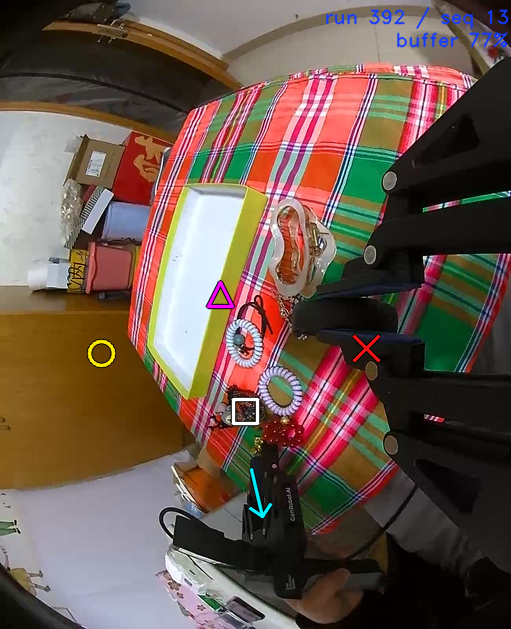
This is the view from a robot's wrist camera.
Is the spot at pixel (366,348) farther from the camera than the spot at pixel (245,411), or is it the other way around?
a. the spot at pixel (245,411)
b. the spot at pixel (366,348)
a. the spot at pixel (245,411)
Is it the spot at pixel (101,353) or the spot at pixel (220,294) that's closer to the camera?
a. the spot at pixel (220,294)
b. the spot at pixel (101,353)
a. the spot at pixel (220,294)
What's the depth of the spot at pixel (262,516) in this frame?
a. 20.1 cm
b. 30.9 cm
a. 20.1 cm
